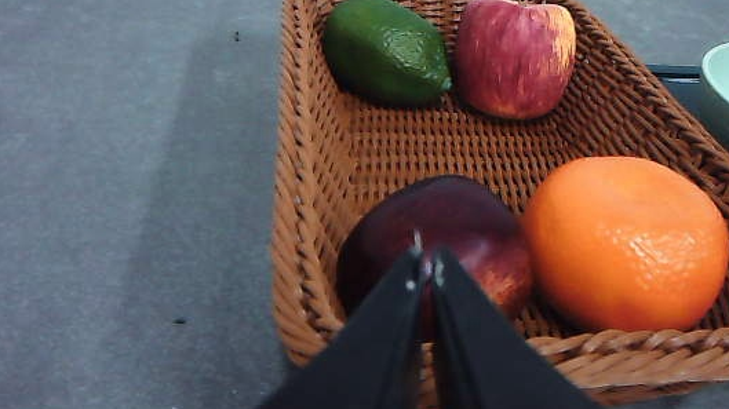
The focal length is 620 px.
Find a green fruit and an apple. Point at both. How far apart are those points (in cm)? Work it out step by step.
Green fruit: pixel (385, 53), depth: about 34.7 cm
Apple: pixel (514, 50), depth: about 33.9 cm
Gap across the image: about 7.1 cm
Depth gap = 34.7 - 33.9 = 0.8 cm
Total distance = sqrt(gap across the image^2 + depth gap^2) = sqrt(7.1^2 + 0.8^2) = 7.1 cm
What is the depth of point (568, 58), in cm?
35.4
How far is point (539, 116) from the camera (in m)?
0.389
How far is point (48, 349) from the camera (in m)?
0.227
